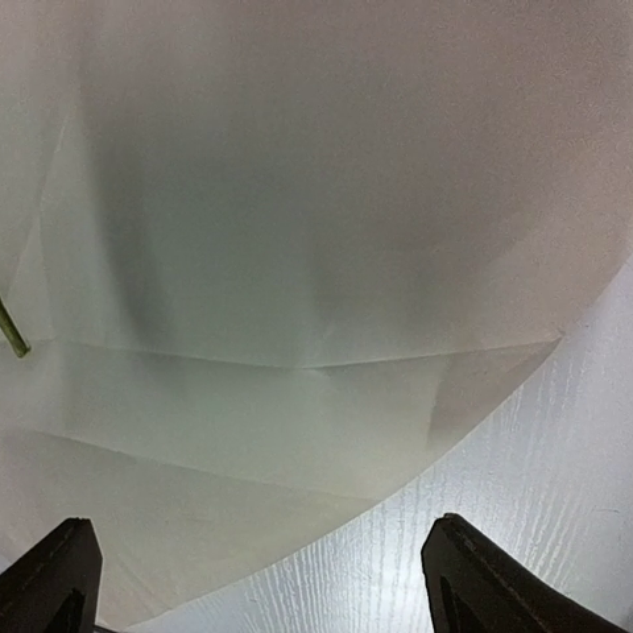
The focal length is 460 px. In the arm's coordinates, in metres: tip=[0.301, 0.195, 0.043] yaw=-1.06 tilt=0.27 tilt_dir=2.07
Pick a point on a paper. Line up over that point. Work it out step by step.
Paper: pixel (286, 236)
Going straight down, the gripper lands at: (310, 419)
Offset right in the picture ~ -0.007 m
Offset up in the picture ~ 0.057 m
Picture right, in the arm's axes = (cos(yaw), sin(yaw)) = (cos(-1.06), sin(-1.06)) = (0.489, -0.872)
Picture up, in the arm's axes = (-sin(yaw), cos(yaw)) = (0.872, 0.489)
Move = offset right * picture right + offset up * picture up = -0.007 * (0.489, -0.872) + 0.057 * (0.872, 0.489) = (0.046, 0.034) m
Goal = tip + move = (0.301, 0.195) + (0.046, 0.034) = (0.347, 0.229) m
Length of the move = sqrt(0.046**2 + 0.034**2) = 0.057 m
Lined up to begin with (within 0.02 m)? 0.057 >= 0.02, so no
